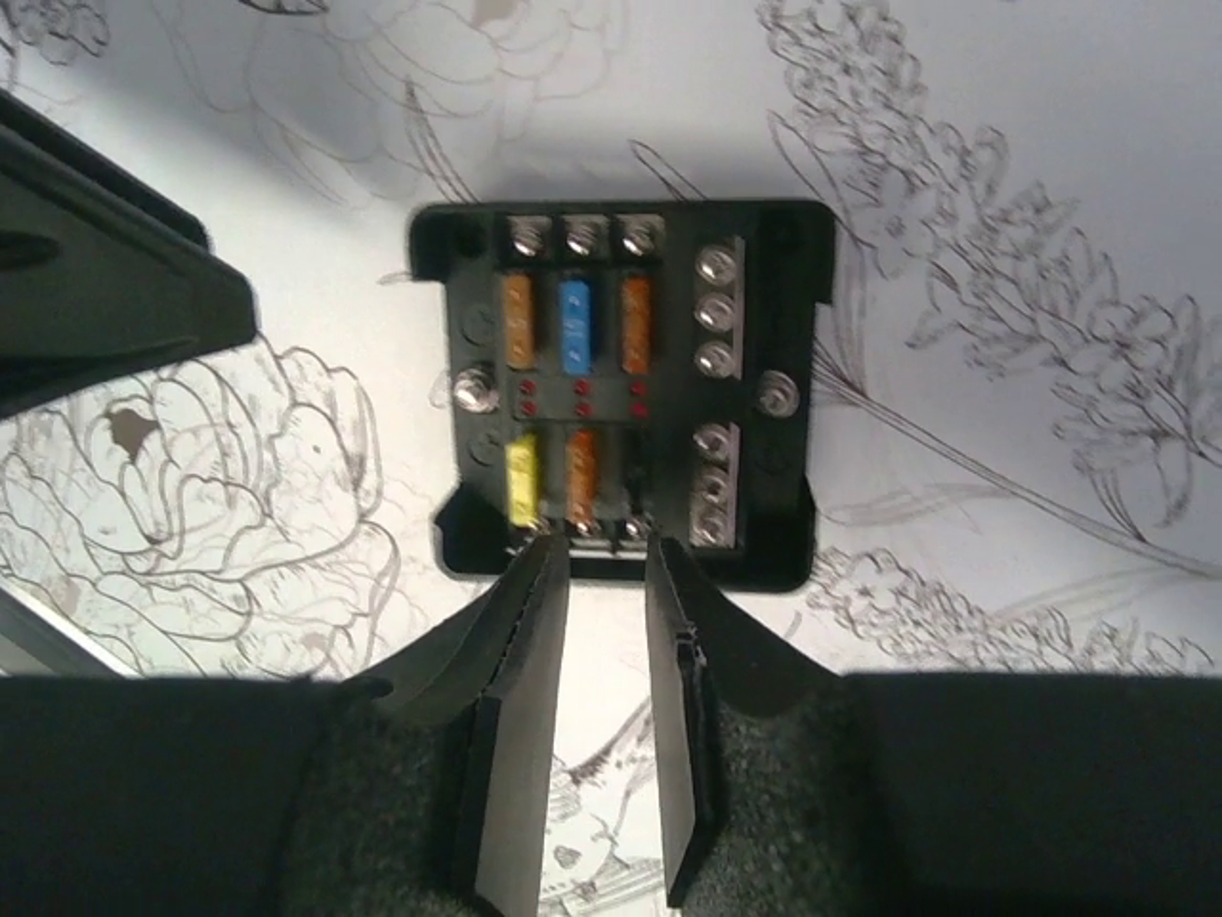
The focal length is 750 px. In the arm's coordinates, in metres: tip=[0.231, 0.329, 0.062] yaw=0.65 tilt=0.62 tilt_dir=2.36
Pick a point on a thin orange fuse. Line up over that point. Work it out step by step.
Thin orange fuse: at (638, 291)
Spot straight below the gripper: (604, 511)
Offset right in the picture ≈ 0.008 m
Offset up in the picture ≈ 0.050 m
Picture right, in the arm's axes = (cos(yaw), sin(yaw)) = (cos(0.65), sin(0.65)) = (0.796, 0.605)
Picture up, in the arm's axes = (-sin(yaw), cos(yaw)) = (-0.605, 0.796)
Move = offset right * picture right + offset up * picture up = 0.008 * (0.796, 0.605) + 0.050 * (-0.605, 0.796) = (-0.024, 0.045) m
New position = tip + move = (0.231, 0.329) + (-0.024, 0.045) = (0.207, 0.374) m
Distance to move = sqrt((-0.024)^2 + 0.045^2) = 0.051 m
Already lined up (within 0.02 m)? 0.051 >= 0.02, so no
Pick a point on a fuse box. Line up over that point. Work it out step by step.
Fuse box: at (631, 344)
Spot straight below the gripper: (604, 511)
Offset right in the picture ≈ 0.007 m
Offset up in the picture ≈ 0.039 m
Picture right, in the arm's axes = (cos(yaw), sin(yaw)) = (cos(0.65), sin(0.65)) = (0.796, 0.605)
Picture up, in the arm's axes = (-sin(yaw), cos(yaw)) = (-0.605, 0.796)
Move = offset right * picture right + offset up * picture up = 0.007 * (0.796, 0.605) + 0.039 * (-0.605, 0.796) = (-0.018, 0.035) m
New position = tip + move = (0.231, 0.329) + (-0.018, 0.035) = (0.213, 0.364) m
Distance to move = sqrt((-0.018)^2 + 0.035^2) = 0.039 m
Already lined up (within 0.02 m)? 0.039 >= 0.02, so no
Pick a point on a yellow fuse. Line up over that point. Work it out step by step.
Yellow fuse: at (520, 453)
Spot straight below the gripper: (604, 511)
Offset right in the picture ≈ -0.018 m
Offset up in the picture ≈ 0.015 m
Picture right, in the arm's axes = (cos(yaw), sin(yaw)) = (cos(0.65), sin(0.65)) = (0.796, 0.605)
Picture up, in the arm's axes = (-sin(yaw), cos(yaw)) = (-0.605, 0.796)
Move = offset right * picture right + offset up * picture up = -0.018 * (0.796, 0.605) + 0.015 * (-0.605, 0.796) = (-0.023, 0.001) m
New position = tip + move = (0.231, 0.329) + (-0.023, 0.001) = (0.208, 0.330) m
Distance to move = sqrt((-0.023)^2 + 0.001^2) = 0.023 m
Already lined up (within 0.02 m)? 0.023 >= 0.02, so no
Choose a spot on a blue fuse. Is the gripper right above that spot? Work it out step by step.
Blue fuse: at (575, 291)
Spot straight below the gripper: (604, 511)
Offset right in the picture ≈ -0.005 m
Offset up in the picture ≈ 0.050 m
Picture right, in the arm's axes = (cos(yaw), sin(yaw)) = (cos(0.65), sin(0.65)) = (0.796, 0.605)
Picture up, in the arm's axes = (-sin(yaw), cos(yaw)) = (-0.605, 0.796)
Move = offset right * picture right + offset up * picture up = -0.005 * (0.796, 0.605) + 0.050 * (-0.605, 0.796) = (-0.034, 0.037) m
New position = tip + move = (0.231, 0.329) + (-0.034, 0.037) = (0.197, 0.366) m
Distance to move = sqrt((-0.034)^2 + 0.037^2) = 0.050 m
Lined up (within 0.02 m)? 0.050 >= 0.02, so no
